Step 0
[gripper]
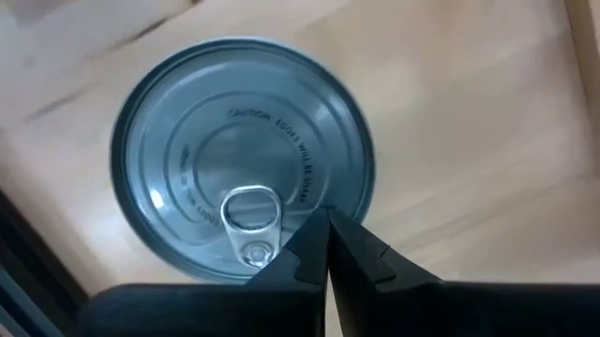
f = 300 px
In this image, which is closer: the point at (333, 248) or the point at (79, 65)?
The point at (333, 248)
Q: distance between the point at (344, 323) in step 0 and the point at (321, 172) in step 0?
56 millimeters
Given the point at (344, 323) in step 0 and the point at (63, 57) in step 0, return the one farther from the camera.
The point at (63, 57) in step 0
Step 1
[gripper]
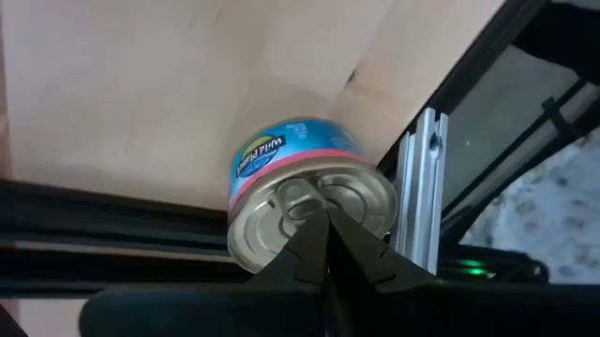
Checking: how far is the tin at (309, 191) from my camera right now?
130 millimeters
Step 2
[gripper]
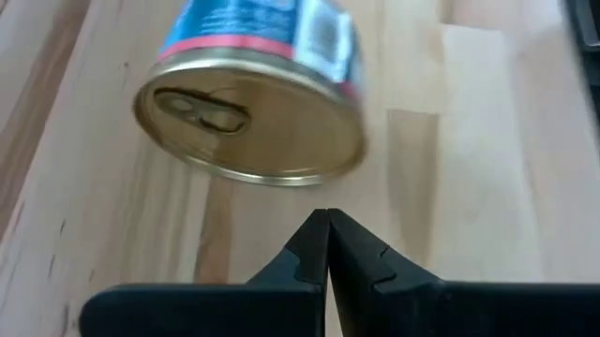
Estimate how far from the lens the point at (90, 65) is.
169 millimeters
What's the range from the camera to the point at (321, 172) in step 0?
121 millimeters
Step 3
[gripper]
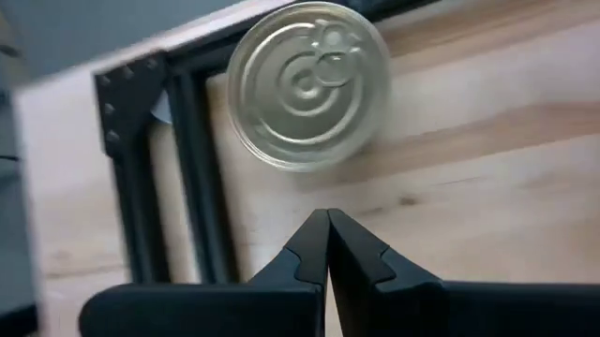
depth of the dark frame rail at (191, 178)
207 millimeters
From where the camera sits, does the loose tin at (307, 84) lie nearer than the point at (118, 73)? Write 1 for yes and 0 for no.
1
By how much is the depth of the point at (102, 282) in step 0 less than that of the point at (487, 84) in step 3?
26 millimeters
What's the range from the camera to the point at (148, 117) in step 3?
211 millimeters
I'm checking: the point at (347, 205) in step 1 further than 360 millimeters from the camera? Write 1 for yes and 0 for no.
0
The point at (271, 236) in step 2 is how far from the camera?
150 millimeters
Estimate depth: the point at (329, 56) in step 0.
119 millimeters
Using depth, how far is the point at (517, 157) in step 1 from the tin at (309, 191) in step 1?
1919 millimeters
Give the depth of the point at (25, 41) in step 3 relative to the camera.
1331 millimeters
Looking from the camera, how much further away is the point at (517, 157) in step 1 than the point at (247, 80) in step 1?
1503 millimeters
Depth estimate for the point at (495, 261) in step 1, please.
326 millimeters
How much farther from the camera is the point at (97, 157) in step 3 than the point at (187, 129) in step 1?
90 millimeters
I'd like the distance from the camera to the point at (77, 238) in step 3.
244 millimeters
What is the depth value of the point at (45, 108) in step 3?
261 millimeters
